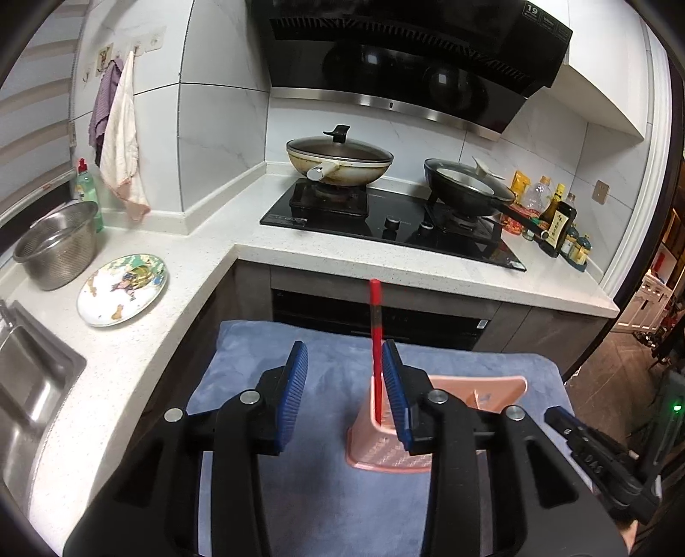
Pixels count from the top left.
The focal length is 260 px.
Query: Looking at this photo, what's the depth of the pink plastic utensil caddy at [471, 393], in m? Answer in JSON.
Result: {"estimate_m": 0.250}
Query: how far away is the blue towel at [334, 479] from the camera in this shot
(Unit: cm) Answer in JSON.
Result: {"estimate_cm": 25.4}
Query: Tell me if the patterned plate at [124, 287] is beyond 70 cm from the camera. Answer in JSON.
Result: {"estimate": false}
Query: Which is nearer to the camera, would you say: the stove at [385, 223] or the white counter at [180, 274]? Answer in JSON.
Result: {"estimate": "white counter"}
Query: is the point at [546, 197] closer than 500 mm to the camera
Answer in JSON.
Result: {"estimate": false}
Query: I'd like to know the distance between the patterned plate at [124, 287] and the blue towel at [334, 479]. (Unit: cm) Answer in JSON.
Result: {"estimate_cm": 46.0}
